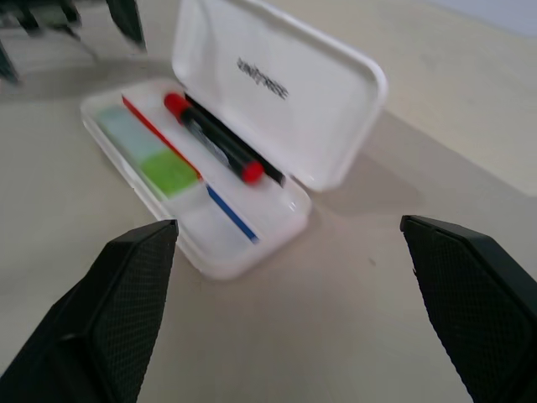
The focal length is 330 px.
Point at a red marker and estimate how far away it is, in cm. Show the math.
Pixel: (224, 149)
Endpoints: (206, 145), (219, 129)
Span in the image = √((219 - 206)² + (145 - 129)²) = 21 px
Physical span ≈ 1.7 cm
Distance from the camera = focal length × physical span / span in the image = 330 × 1.7 / 21 = 26.7 cm
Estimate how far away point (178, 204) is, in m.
0.239
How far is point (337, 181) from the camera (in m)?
0.227
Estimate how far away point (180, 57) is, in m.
0.301
